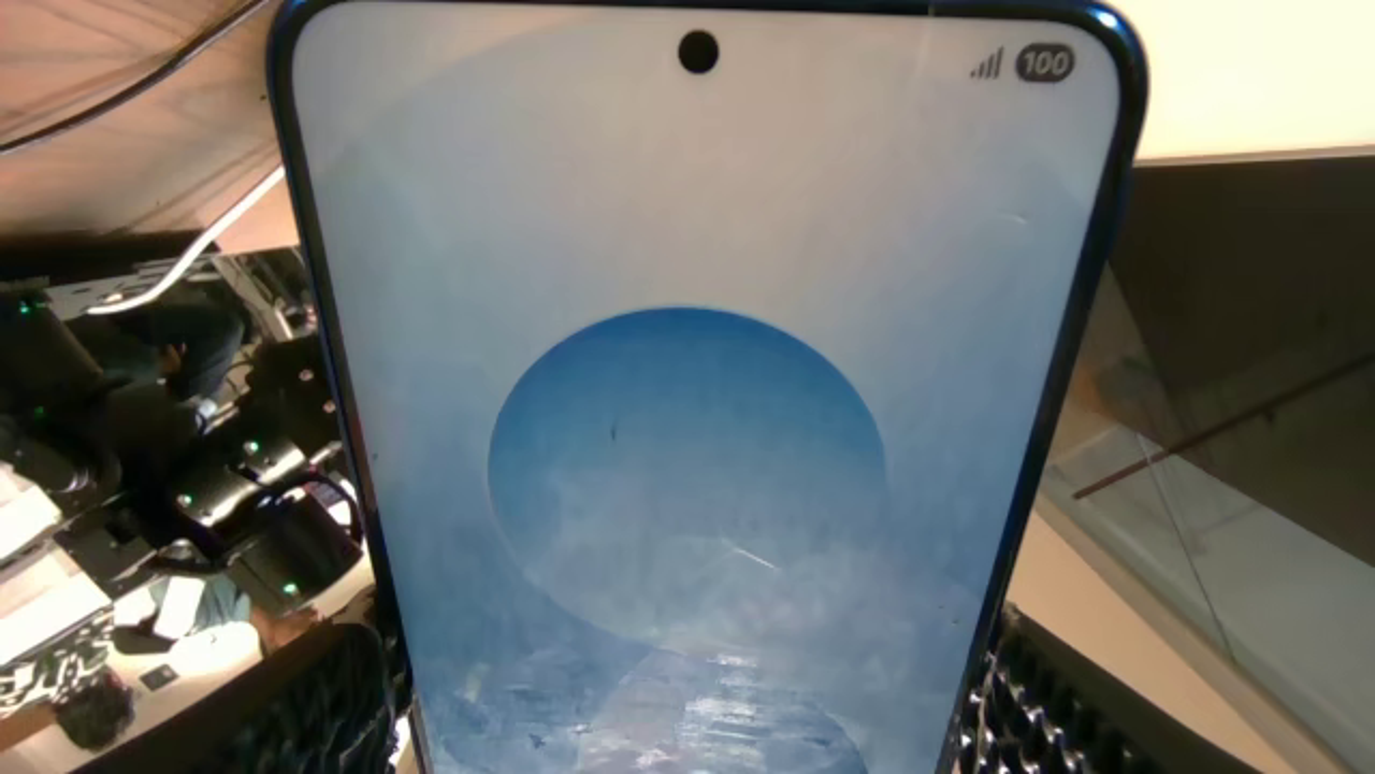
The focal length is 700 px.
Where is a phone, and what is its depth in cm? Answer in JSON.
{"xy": [710, 228], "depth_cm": 6.9}
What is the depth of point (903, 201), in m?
0.067
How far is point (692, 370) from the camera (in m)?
0.075
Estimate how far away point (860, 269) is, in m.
0.070
